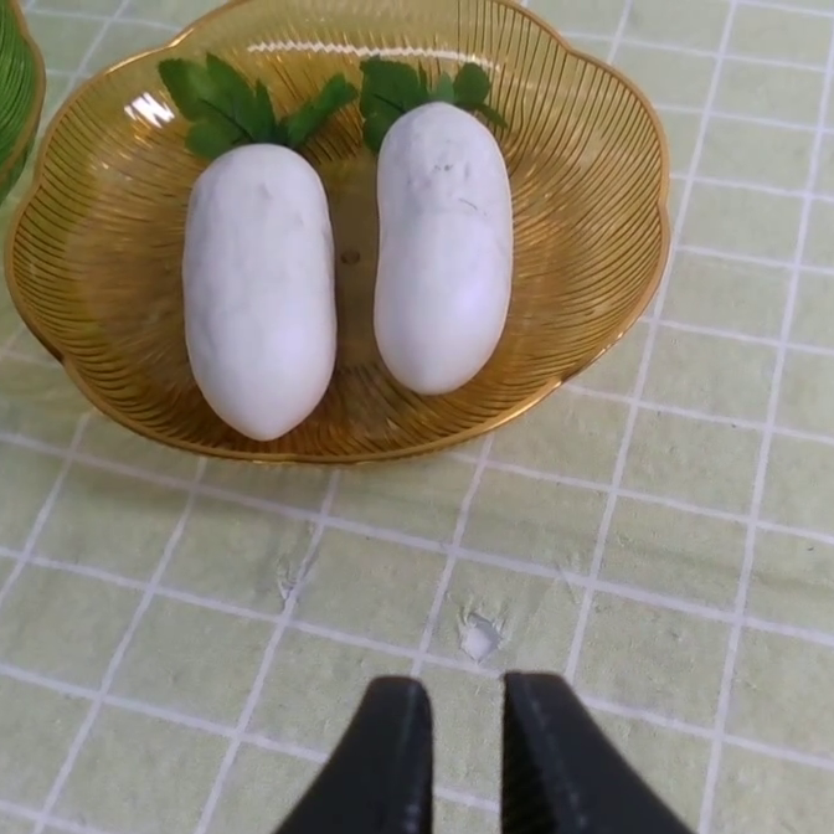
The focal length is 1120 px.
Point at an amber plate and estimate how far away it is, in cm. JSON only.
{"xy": [101, 215], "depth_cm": 45.6}
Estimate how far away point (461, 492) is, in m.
0.40
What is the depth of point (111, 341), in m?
0.43
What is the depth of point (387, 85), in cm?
46.2
